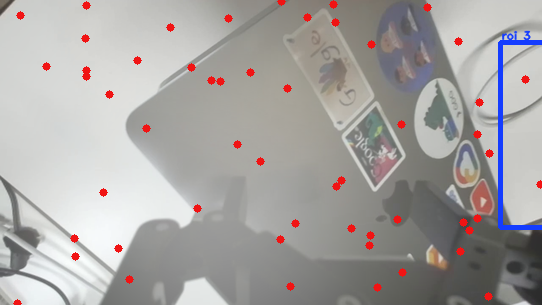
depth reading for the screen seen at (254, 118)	0.157 m
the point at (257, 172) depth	0.162 m
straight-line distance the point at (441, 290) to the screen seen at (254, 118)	0.109 m
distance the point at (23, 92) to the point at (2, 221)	0.169 m
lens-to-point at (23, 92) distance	0.273 m
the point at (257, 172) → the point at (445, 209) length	0.087 m
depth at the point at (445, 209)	0.129 m
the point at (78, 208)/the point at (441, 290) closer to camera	the point at (441, 290)
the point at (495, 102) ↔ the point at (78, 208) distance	0.414 m
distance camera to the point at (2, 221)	0.345 m
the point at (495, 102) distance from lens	0.260 m
